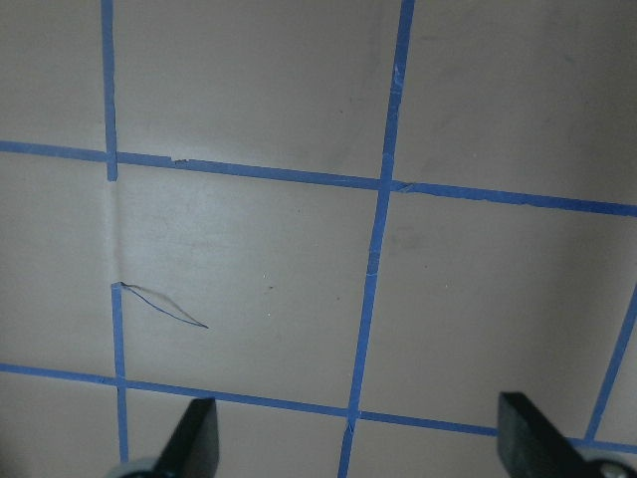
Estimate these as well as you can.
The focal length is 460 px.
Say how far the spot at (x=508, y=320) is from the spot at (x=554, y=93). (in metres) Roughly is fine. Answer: 0.20 metres.
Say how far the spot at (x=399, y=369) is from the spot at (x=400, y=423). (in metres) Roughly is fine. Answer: 0.06 metres.
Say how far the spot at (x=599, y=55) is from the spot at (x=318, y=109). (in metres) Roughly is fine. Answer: 0.22 metres.
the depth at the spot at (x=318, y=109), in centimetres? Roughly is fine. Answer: 39 centimetres.
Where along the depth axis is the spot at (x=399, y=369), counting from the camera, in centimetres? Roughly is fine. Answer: 46 centimetres.
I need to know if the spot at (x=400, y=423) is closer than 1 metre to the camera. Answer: Yes.
